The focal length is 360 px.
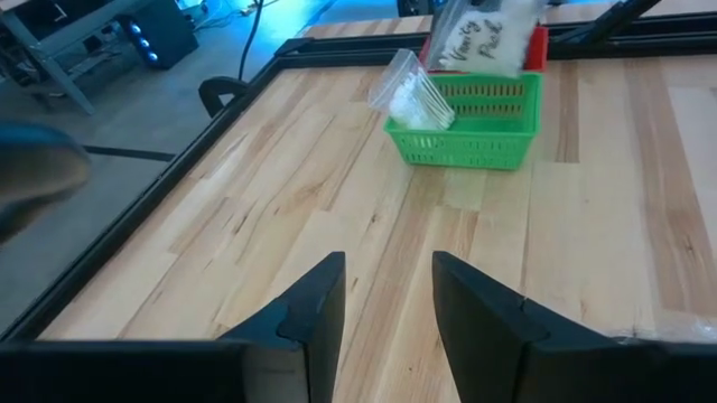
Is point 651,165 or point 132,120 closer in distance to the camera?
point 651,165

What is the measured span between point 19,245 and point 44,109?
1.963 meters

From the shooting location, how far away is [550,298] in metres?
0.284

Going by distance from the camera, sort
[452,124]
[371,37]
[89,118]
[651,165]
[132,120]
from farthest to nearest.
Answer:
[89,118] > [132,120] > [371,37] > [452,124] > [651,165]

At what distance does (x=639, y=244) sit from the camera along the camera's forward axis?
11.74 inches

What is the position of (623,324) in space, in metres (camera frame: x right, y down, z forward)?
(0.190, 0.086, 0.260)

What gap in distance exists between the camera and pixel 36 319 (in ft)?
1.222

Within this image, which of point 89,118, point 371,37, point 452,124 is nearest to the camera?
point 452,124

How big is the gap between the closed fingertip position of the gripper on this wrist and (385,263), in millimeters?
235

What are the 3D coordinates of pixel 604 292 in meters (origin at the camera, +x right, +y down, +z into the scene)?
(0.189, 0.068, 0.278)

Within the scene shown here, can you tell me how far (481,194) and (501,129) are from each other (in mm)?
108

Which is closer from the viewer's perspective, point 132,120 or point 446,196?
point 446,196

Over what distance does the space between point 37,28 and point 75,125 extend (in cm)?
75.6

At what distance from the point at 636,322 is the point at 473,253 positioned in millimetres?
126

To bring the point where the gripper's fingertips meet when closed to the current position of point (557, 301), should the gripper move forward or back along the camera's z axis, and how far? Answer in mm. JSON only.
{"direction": "forward", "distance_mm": 172}

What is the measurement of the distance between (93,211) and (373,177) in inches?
86.94

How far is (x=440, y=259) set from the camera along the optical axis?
101mm

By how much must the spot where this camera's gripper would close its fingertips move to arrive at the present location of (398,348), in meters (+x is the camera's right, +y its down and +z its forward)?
(0.019, 0.094, 0.175)

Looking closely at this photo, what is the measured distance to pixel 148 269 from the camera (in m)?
0.404

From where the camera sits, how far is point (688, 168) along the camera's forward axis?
1.107ft

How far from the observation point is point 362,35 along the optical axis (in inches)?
26.23

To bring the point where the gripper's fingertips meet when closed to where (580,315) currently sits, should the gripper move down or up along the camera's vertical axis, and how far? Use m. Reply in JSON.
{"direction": "down", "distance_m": 0.064}

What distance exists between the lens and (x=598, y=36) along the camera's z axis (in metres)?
0.471

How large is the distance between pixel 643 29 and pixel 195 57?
141.16 inches

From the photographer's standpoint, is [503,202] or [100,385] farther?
[503,202]

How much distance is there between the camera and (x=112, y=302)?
382mm

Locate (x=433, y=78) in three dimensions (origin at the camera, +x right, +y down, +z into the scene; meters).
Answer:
(0.087, -0.152, 0.437)
